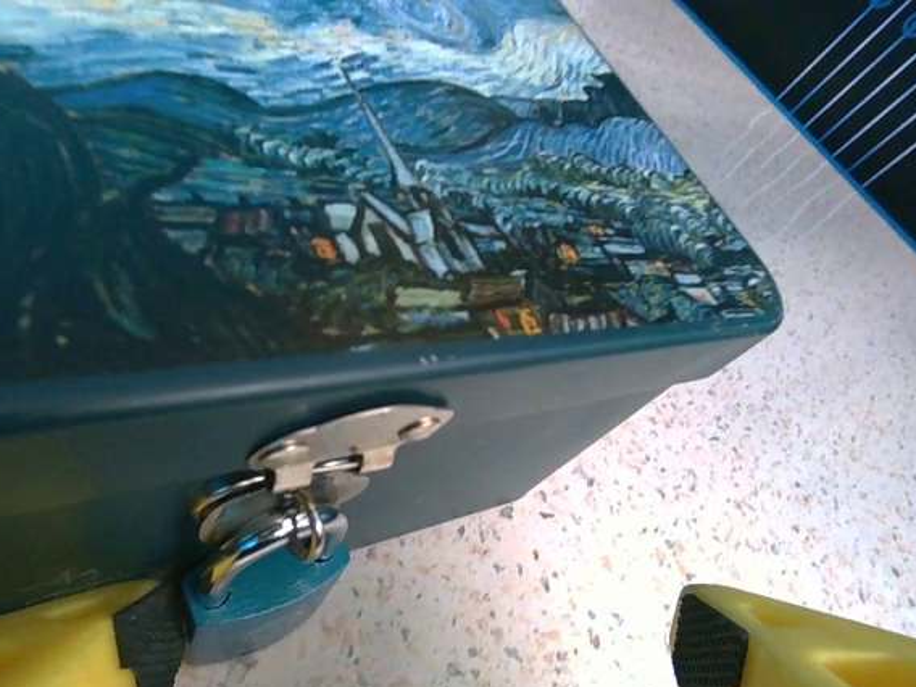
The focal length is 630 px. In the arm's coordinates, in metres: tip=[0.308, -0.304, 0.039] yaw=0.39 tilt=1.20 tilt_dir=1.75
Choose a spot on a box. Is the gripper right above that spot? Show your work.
Box: at (381, 242)
Where the gripper would land: (345, 664)
Offset right in the image ≈ -0.027 m, after correcting for the viewing angle (in raw pixels, the point is right of the landing spot)
Offset up in the image ≈ 0.024 m
Image right, in the arm's axes = (cos(yaw), sin(yaw)) = (cos(0.39), sin(0.39)) = (0.925, 0.380)
Image up, in the arm's axes = (-sin(yaw), cos(yaw)) = (-0.380, 0.925)
Move = offset right * image right + offset up * image up = -0.027 * (0.925, 0.380) + 0.024 * (-0.380, 0.925) = (-0.034, 0.012) m
Target = tip + move = (0.308, -0.304) + (-0.034, 0.012) = (0.274, -0.292) m
Length of the move = sqrt((-0.034)^2 + 0.012^2) = 0.036 m
Lined up (within 0.02 m)? 0.036 >= 0.02, so no
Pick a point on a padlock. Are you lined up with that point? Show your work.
Padlock: at (265, 584)
Where the gripper would land: (345, 664)
Offset right in the image ≈ -0.023 m
Offset up in the image ≈ 0.003 m
Image right, in the arm's axes = (cos(yaw), sin(yaw)) = (cos(0.39), sin(0.39)) = (0.925, 0.380)
Image up, in the arm's axes = (-sin(yaw), cos(yaw)) = (-0.380, 0.925)
Move = offset right * image right + offset up * image up = -0.023 * (0.925, 0.380) + 0.003 * (-0.380, 0.925) = (-0.022, -0.006) m
Target = tip + move = (0.308, -0.304) + (-0.022, -0.006) = (0.286, -0.310) m
Length of the move = sqrt((-0.022)^2 + (-0.006)^2) = 0.023 m
Lined up (within 0.02 m)? 0.023 >= 0.02, so no
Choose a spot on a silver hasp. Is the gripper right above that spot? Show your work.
Silver hasp: at (350, 444)
Where the gripper would land: (345, 664)
Offset right in the image ≈ -0.023 m
Offset up in the image ≈ 0.006 m
Image right, in the arm's axes = (cos(yaw), sin(yaw)) = (cos(0.39), sin(0.39)) = (0.925, 0.380)
Image up, in the arm's axes = (-sin(yaw), cos(yaw)) = (-0.380, 0.925)
Move = offset right * image right + offset up * image up = -0.023 * (0.925, 0.380) + 0.006 * (-0.380, 0.925) = (-0.024, -0.003) m
Target = tip + move = (0.308, -0.304) + (-0.024, -0.003) = (0.284, -0.307) m
Length of the move = sqrt((-0.024)^2 + (-0.003)^2) = 0.024 m
Lined up (within 0.02 m)? 0.024 >= 0.02, so no
